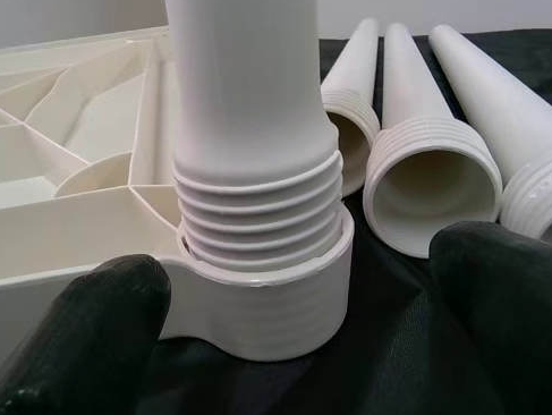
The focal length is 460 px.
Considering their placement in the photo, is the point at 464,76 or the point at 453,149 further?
the point at 464,76

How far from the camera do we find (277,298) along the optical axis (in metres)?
0.12

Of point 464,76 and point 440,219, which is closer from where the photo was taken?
point 440,219

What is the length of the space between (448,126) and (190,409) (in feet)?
0.44

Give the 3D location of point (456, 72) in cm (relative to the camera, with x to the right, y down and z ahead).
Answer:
(13.4, -10.0, 34.7)

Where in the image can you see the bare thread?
[257, 201]

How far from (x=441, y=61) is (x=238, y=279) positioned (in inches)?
14.93

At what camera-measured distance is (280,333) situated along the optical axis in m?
0.13

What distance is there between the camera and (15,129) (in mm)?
253

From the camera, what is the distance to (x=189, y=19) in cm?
9.9

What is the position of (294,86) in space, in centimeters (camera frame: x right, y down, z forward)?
(0.4, -2.8, 10.8)

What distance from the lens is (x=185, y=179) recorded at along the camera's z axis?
114 mm

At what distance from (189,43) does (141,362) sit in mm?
68

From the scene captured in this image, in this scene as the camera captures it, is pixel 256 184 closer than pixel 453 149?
Yes

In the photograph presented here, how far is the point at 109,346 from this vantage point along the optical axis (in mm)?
69

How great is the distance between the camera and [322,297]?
132mm

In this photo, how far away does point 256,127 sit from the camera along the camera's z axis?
107 millimetres

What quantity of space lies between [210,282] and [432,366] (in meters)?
0.07
